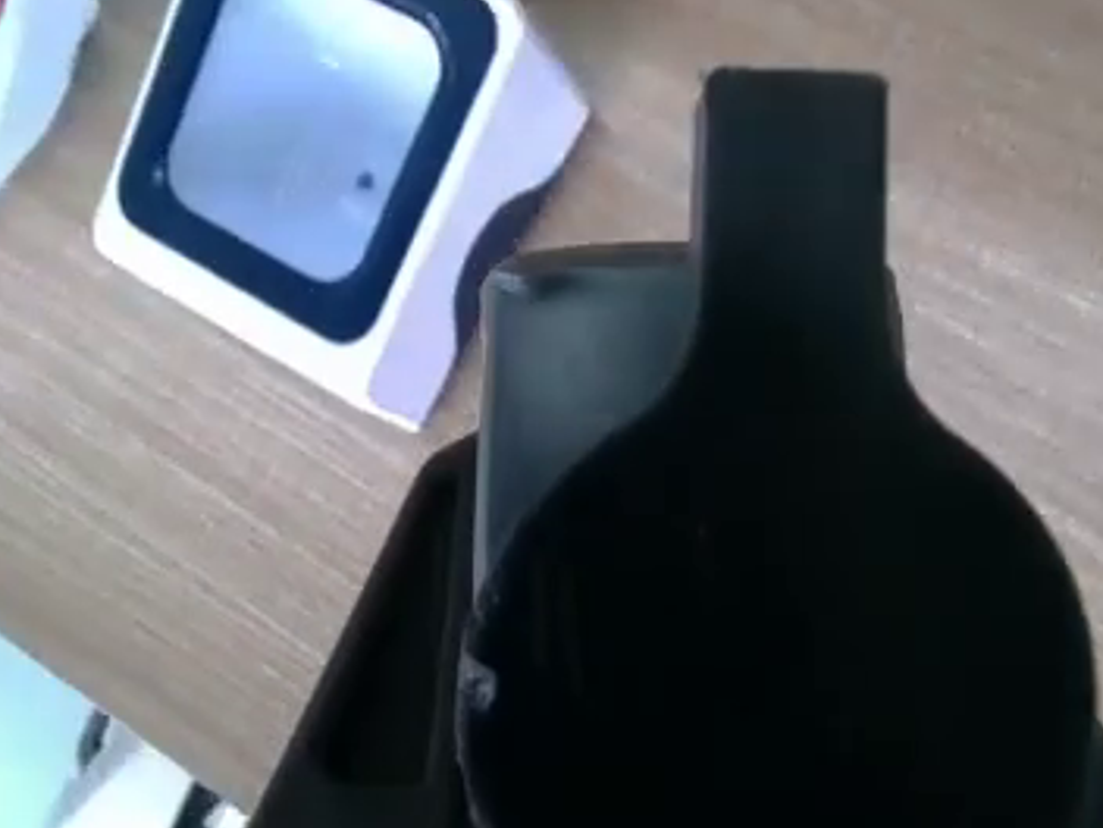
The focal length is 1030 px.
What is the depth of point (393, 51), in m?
0.242
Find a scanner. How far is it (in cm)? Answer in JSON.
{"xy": [333, 136], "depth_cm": 25.0}
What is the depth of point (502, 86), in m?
0.236
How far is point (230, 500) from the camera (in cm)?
32.6
